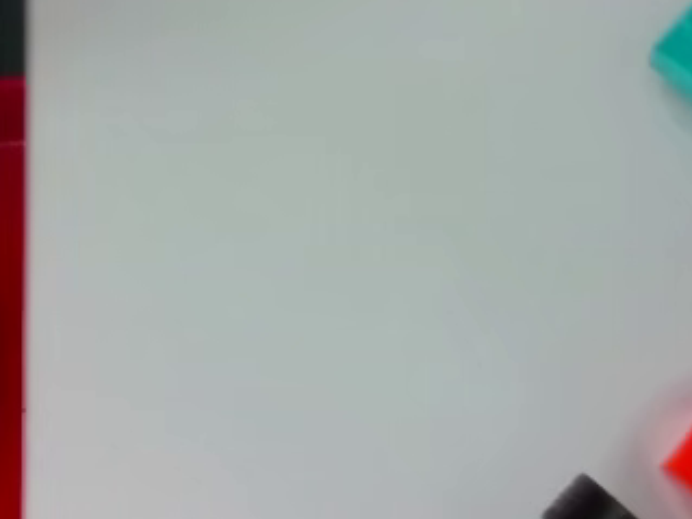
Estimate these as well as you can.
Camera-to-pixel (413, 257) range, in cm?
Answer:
About 25.4 cm
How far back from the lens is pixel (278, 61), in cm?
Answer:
About 26.5 cm
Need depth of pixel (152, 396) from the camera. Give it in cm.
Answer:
About 25.6 cm
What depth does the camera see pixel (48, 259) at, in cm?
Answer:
About 26.4 cm
